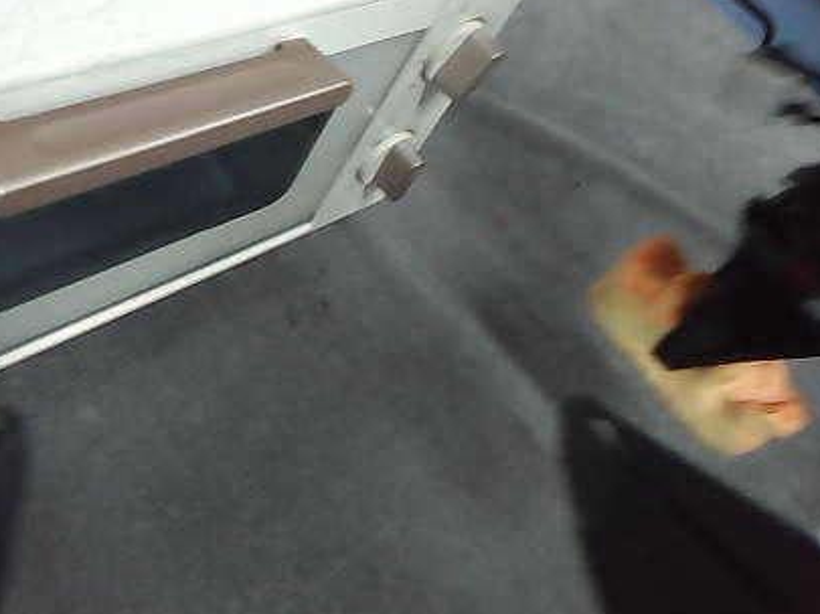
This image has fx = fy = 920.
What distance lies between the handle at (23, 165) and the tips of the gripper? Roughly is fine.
Around 6 inches to the handle.
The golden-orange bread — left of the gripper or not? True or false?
False.
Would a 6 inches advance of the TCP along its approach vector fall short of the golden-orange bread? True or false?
True.
